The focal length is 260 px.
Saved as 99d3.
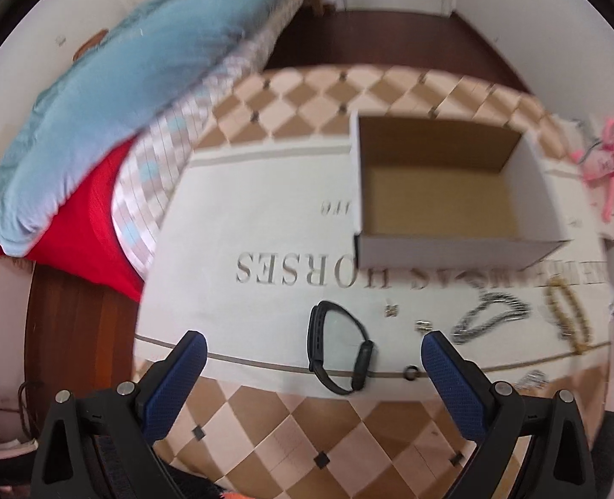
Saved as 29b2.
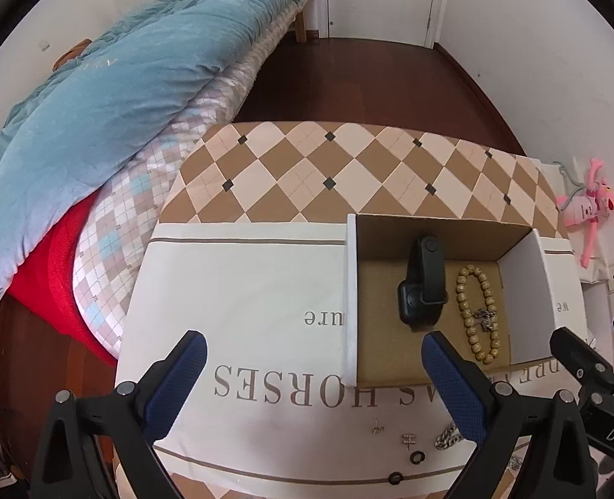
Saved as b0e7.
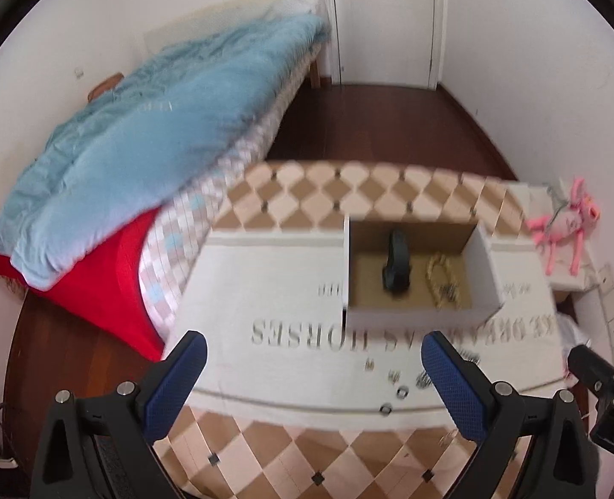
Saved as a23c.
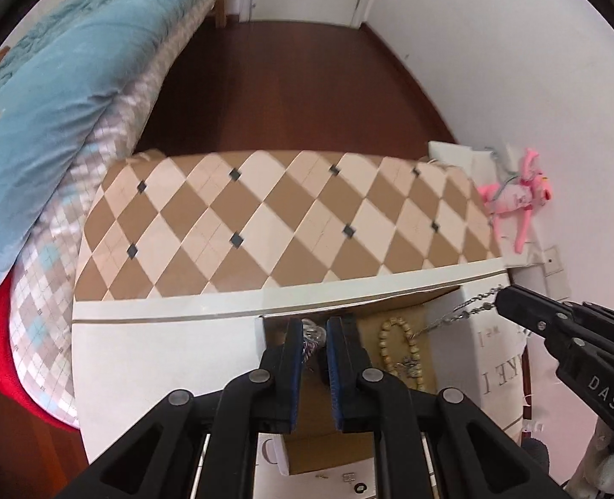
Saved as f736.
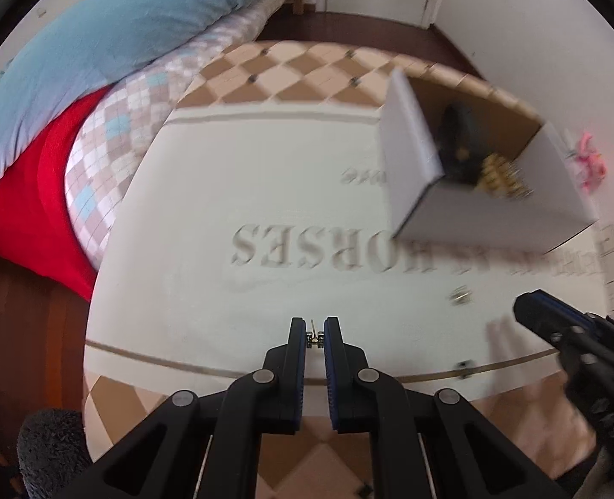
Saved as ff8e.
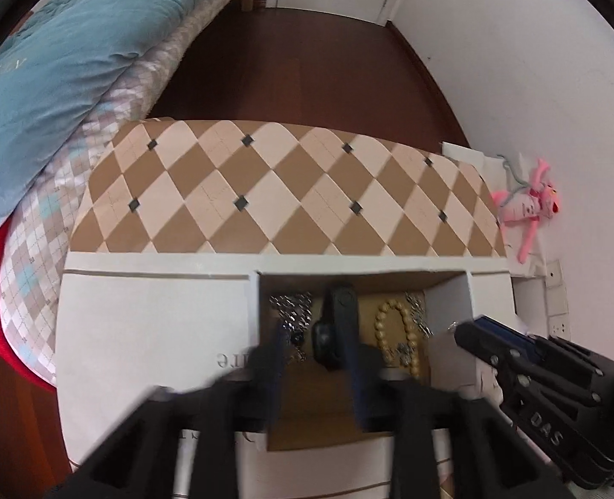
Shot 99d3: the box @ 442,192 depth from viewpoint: 23.4 cm
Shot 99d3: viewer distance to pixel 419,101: 28.9 cm
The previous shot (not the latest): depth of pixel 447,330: 15.6 cm
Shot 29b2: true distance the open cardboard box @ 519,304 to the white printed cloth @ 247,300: 26.5 cm
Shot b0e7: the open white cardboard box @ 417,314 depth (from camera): 24.1 cm
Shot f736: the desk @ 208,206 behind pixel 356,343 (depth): 3.7 cm
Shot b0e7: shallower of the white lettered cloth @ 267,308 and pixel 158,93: the white lettered cloth @ 267,308
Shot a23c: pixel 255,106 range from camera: 95.6 cm
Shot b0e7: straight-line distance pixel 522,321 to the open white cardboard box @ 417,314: 19.5 cm
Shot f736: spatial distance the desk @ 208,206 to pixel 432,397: 18.8 cm
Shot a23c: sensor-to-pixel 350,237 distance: 28.3 cm
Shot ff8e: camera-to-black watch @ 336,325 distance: 18.1 cm
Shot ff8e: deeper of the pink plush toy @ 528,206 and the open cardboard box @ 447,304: the pink plush toy
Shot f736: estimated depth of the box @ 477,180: 18.0 cm
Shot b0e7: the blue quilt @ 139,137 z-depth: 35.7 cm
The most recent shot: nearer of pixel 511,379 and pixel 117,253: pixel 511,379
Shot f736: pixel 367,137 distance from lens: 22.1 cm
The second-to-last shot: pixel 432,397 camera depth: 6.8 cm
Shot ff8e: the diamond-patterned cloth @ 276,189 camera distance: 26.7 cm
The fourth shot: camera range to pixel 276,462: 18.5 cm
